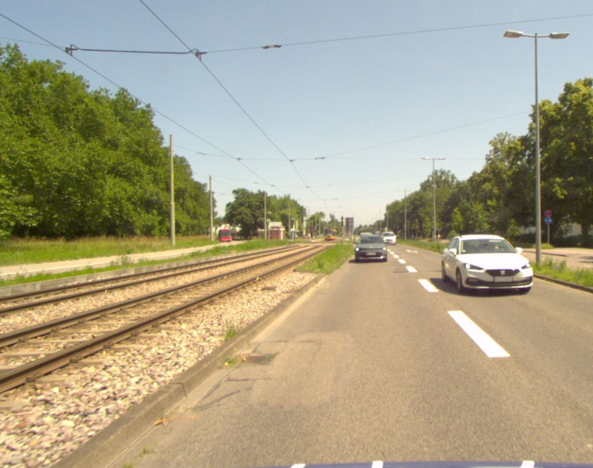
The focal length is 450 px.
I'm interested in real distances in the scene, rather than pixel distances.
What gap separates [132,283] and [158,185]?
54486 millimetres

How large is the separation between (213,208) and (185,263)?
5098 cm

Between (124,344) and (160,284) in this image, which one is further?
(160,284)

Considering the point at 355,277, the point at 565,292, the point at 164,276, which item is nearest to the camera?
the point at 565,292

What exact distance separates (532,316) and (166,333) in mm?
6369

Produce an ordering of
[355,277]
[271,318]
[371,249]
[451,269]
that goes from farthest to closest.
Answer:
[371,249], [355,277], [451,269], [271,318]

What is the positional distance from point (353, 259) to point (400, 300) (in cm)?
1909

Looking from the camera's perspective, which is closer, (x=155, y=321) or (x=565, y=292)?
(x=155, y=321)

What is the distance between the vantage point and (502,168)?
63.5m

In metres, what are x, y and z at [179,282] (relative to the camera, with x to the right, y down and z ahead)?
(-3.54, 1.58, 15.38)

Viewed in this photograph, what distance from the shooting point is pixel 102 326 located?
28.6ft

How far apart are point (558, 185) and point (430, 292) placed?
3540cm

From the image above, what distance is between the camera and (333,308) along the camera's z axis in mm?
10116

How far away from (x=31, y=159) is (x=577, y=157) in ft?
151

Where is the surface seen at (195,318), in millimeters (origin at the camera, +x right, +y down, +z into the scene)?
(-1779, 1599, 8907)

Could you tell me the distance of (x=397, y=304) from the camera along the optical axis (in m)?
9.89

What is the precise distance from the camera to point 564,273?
1198 cm

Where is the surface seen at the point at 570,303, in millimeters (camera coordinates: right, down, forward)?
(5937, 1505, 8635)

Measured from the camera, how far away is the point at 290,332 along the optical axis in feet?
25.6

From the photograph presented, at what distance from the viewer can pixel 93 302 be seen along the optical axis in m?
11.2

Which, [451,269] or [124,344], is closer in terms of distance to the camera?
[124,344]

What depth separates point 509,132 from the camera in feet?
215

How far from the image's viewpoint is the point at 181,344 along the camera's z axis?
6.86m
